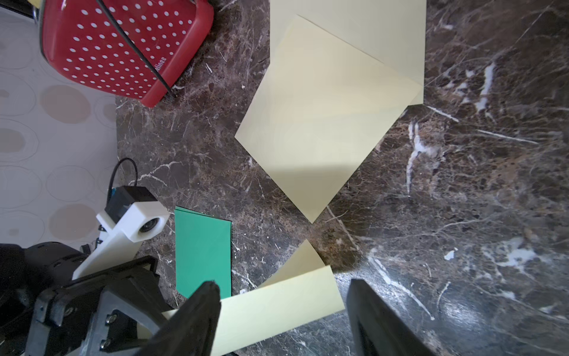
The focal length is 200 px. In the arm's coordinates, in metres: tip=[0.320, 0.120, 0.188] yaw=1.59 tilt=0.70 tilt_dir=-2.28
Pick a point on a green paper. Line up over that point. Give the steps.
Green paper: pixel (202, 231)
Going straight down, the gripper lands at: (361, 219)
Gap right in the image ≈ -0.316 m
Gap up in the image ≈ -0.063 m
Image right, in the arm's axes = (cos(yaw), sin(yaw)) = (cos(1.59), sin(1.59)) = (-0.019, 1.000)
Image up, in the arm's axes = (-sin(yaw), cos(yaw)) = (-1.000, -0.019)
Move = gap right × image right + gap up × image up = -0.316 × (-0.019, 1.000) + (-0.063) × (-1.000, -0.019) = (0.069, -0.315) m
New position = tip + move = (0.320, 0.120) + (0.069, -0.315) = (0.389, -0.195) m
Length of the move = √(0.069² + (-0.315)²) = 0.322 m
Lined up before the move (within 0.02 m)? 0.322 ≥ 0.02, so no
